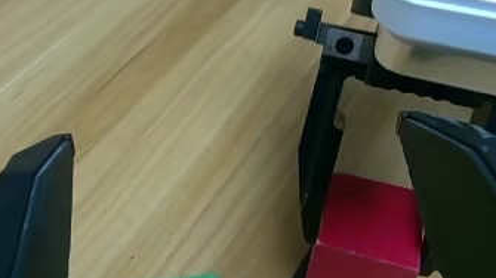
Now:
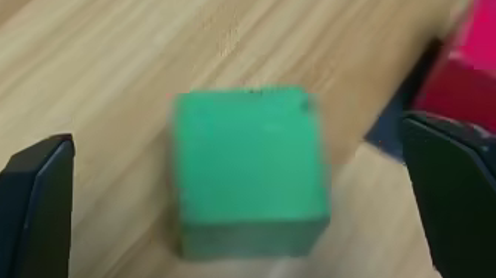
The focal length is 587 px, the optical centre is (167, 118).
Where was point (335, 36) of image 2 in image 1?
[251, 228]
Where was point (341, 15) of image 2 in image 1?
[254, 211]
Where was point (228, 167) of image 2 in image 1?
out of view
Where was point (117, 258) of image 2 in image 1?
out of view
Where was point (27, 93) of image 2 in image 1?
out of view
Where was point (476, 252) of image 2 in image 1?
on the gripper
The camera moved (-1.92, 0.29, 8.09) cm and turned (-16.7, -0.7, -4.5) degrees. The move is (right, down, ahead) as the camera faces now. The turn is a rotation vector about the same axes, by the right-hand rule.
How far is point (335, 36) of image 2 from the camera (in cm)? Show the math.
In image 1: (251, 228)
Lens distortion: small
Without the rotation = (251, 228) rotated by (16.7, 0.7, 4.5) degrees = (255, 62)
Disparity in x = 255 − 335 = -80 px
Pixels from centre = 255 − 167 = 88 px
Depth = (focal length × move right − pixels from centre × move ahead) / disparity = (587 × (-1.92) − 88 × 8.09) / (-80) = (-1127.04 − 711.92) / (-80) = -1838.96 / (-80) = 23.0 cm
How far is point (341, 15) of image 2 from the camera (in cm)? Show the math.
In image 1: (254, 211)
Lens distortion: small
Without the rotation = (254, 211) rotated by (16.7, 0.7, 4.5) degrees = (260, 46)
Disparity in x = 260 − 341 = -81 px
Pixels from centre = 260 − 167 = 93 px
Depth = (focal length × move right − pixels from centre × move ahead) / disparity = (587 × (-1.92) − 93 × 8.09) / (-81) = (-1127.04 − 752.37) / (-81) = -1879.41 / (-81) = 23.2 cm
